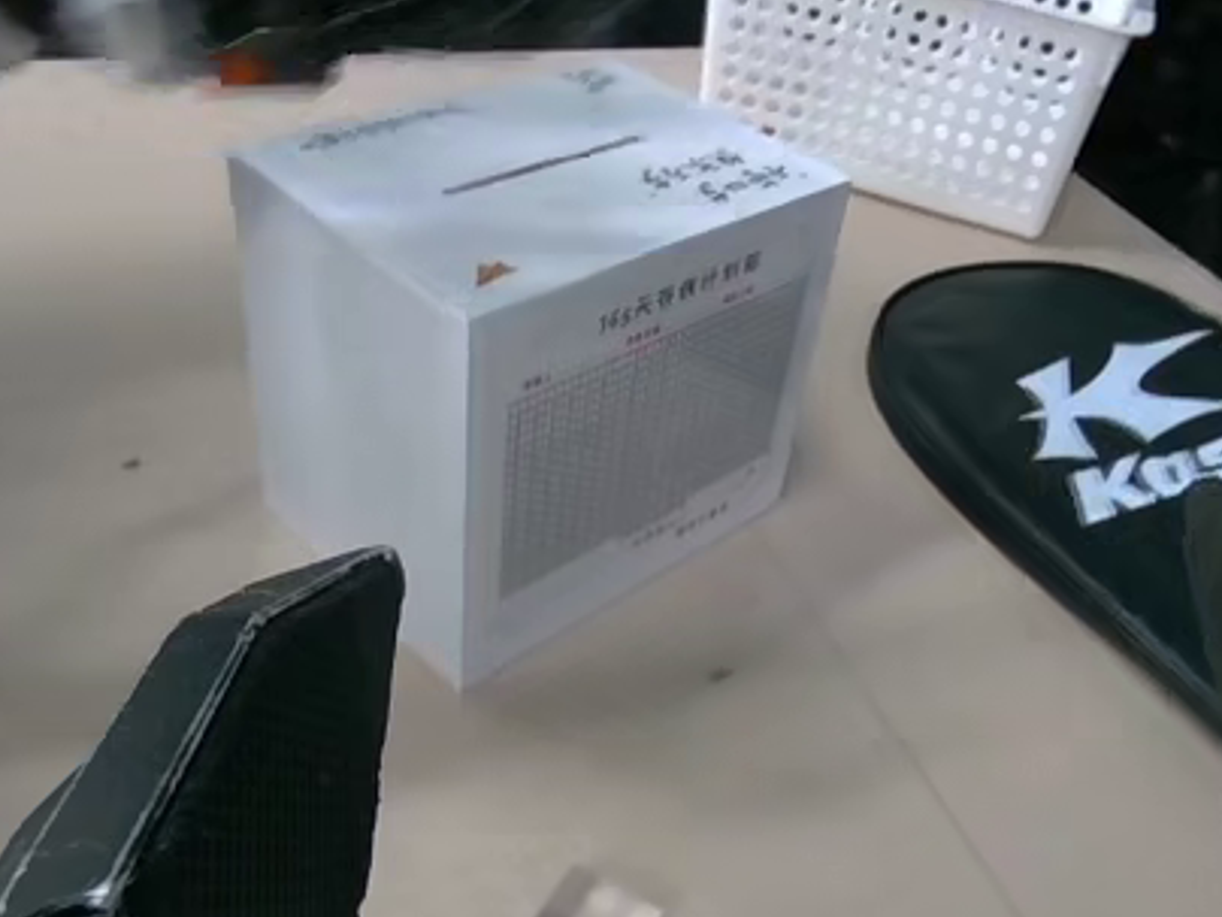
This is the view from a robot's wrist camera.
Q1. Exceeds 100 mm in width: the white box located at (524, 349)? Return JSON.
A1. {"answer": true}

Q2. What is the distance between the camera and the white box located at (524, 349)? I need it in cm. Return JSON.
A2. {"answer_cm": 32.1}

